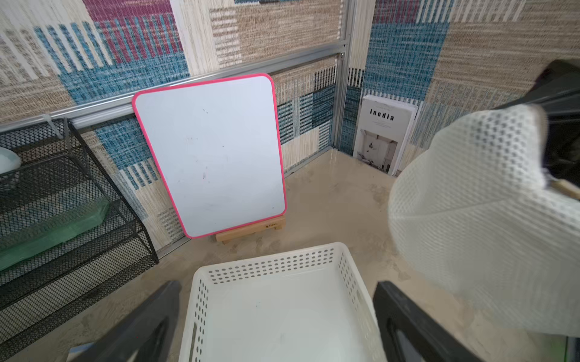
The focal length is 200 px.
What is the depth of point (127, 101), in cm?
36.2
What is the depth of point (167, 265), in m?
0.538
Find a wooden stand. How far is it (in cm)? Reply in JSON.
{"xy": [276, 223], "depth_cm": 55.0}
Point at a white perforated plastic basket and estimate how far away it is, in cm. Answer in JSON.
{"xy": [287, 306], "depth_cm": 44.5}
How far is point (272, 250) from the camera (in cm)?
55.0
